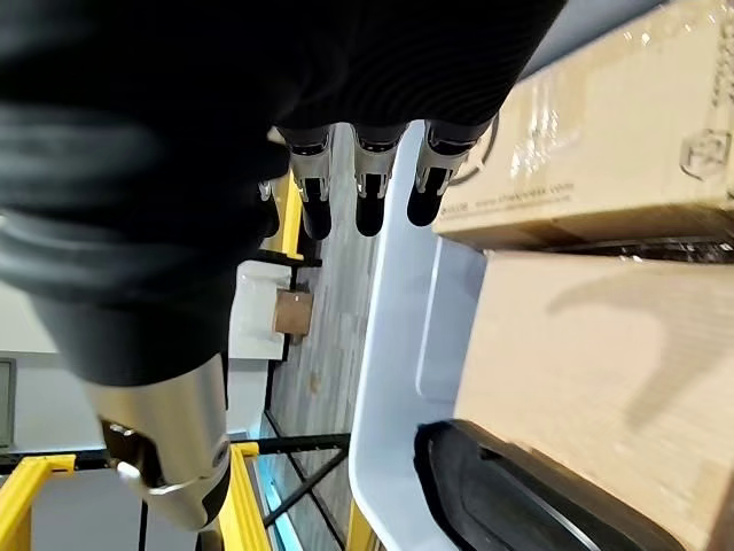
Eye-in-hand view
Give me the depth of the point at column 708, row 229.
8.6 inches from the camera.

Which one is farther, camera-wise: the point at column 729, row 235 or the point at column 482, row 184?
Looks like the point at column 482, row 184.

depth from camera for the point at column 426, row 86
The point at column 426, row 86 sits about 3.1 inches away.

